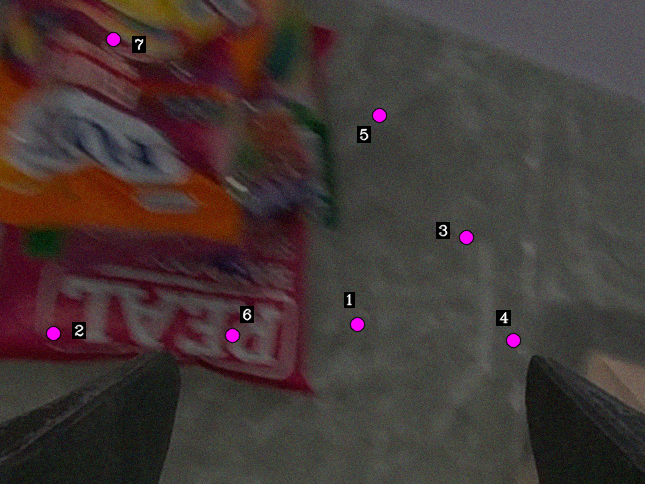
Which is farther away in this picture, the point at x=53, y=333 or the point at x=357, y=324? point at x=357, y=324
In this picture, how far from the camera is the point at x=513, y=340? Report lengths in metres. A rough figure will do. 0.50
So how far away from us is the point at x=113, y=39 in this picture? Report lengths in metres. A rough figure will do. 0.30
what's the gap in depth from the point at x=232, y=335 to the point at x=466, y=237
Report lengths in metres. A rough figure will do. 0.12
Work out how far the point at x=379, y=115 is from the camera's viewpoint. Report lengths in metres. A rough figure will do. 0.51
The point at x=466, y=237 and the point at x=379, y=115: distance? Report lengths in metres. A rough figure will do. 0.11
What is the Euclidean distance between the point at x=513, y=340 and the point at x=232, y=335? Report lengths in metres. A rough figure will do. 0.23
